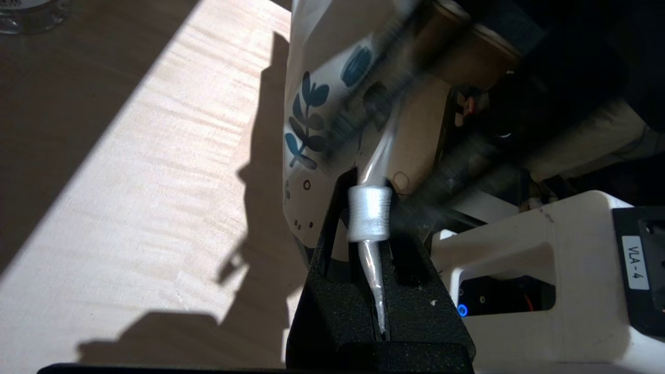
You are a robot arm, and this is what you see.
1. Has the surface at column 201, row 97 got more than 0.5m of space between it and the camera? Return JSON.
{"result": false}
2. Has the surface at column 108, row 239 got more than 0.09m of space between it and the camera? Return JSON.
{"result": true}
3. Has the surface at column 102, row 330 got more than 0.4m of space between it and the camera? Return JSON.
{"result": false}
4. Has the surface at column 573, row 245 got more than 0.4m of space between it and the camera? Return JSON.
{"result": false}
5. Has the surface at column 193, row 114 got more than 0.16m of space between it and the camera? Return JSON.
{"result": true}
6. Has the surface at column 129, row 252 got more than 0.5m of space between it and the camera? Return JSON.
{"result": false}
